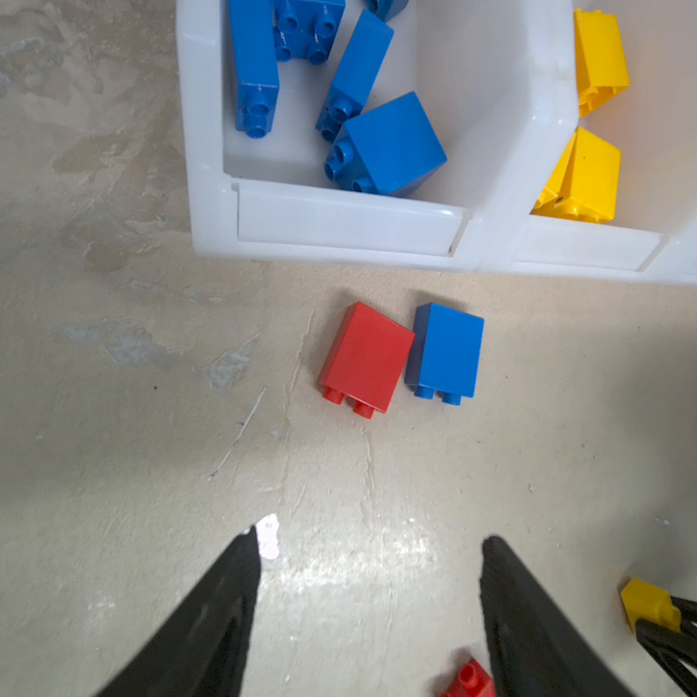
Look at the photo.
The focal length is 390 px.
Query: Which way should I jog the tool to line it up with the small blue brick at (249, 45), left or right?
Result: left
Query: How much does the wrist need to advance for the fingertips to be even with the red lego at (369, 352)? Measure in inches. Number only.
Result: 3.7
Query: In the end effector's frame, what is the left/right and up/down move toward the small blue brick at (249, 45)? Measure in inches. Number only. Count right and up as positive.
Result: -1.8, 4.5
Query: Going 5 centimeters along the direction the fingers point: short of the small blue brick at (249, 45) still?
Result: Yep.
